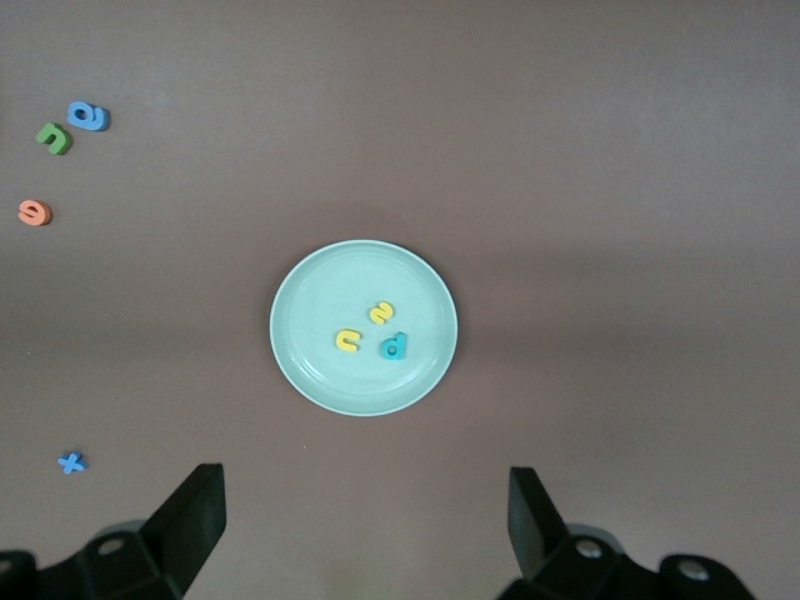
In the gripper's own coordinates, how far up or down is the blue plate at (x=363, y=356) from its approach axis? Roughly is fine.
Down 0.05 m
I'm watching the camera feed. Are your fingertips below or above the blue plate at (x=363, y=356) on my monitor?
Below
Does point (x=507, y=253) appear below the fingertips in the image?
No
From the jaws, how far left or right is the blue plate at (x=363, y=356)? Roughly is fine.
Left 0.03 m
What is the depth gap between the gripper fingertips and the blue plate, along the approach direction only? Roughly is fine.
~0.38 m
